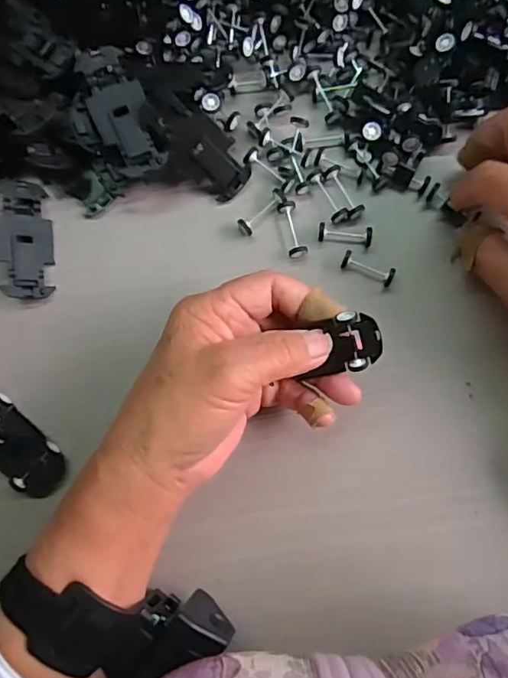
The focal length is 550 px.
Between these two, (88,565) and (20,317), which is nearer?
(88,565)

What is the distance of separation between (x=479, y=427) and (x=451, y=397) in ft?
0.073

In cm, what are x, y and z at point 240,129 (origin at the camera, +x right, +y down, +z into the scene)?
(-0.6, -11.7, 32.5)

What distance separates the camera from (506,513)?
291 millimetres

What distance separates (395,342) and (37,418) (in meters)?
0.204

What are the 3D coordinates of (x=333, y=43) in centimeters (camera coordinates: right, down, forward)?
(4.6, -16.5, 32.4)

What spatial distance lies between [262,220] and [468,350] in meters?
0.137

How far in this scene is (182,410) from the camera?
23.0 centimetres

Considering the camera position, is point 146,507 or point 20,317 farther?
point 20,317

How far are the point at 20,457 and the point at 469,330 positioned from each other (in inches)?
10.10

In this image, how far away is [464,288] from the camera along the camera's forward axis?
30.5cm

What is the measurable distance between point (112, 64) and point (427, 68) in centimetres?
16.6

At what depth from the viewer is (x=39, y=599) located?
24.0cm

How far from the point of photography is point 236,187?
0.320m

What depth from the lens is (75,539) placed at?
0.786ft

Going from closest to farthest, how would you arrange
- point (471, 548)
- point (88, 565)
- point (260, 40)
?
point (88, 565), point (471, 548), point (260, 40)

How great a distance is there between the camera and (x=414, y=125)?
0.304 meters

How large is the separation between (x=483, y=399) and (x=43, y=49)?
296 mm

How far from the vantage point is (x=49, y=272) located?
319 mm

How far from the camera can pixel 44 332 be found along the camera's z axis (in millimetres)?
319

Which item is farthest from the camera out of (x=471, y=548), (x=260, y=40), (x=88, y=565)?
(x=260, y=40)

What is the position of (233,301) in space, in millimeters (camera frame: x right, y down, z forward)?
(-9, -16, 263)

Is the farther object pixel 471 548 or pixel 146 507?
pixel 471 548
